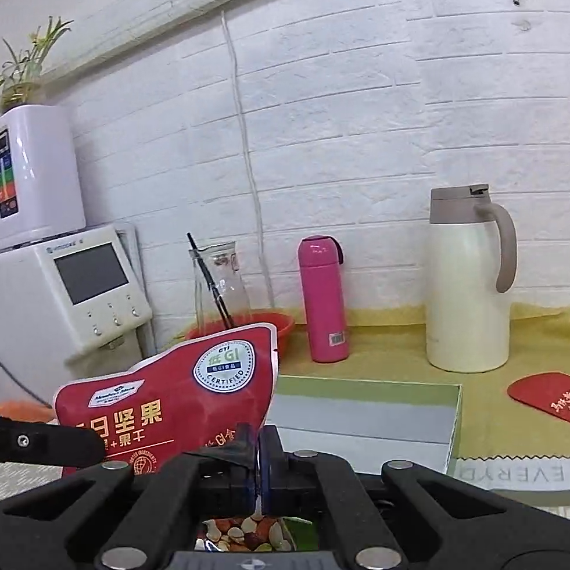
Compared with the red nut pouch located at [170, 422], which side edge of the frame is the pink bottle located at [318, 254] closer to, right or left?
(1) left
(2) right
(2) right
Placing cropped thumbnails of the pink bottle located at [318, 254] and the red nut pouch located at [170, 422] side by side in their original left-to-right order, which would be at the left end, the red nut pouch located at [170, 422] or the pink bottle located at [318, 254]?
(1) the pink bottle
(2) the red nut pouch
(2) the red nut pouch
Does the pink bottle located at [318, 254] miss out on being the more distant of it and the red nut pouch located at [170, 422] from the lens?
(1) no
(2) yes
(1) no
